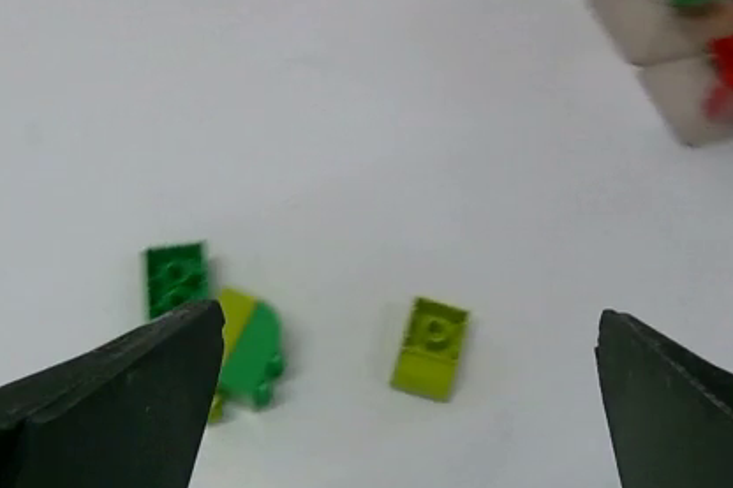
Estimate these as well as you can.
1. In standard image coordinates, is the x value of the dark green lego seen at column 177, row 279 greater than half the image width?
no
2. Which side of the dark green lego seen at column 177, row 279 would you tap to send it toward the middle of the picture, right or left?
left
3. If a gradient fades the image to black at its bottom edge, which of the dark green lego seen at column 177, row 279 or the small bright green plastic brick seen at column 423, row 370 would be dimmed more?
the small bright green plastic brick
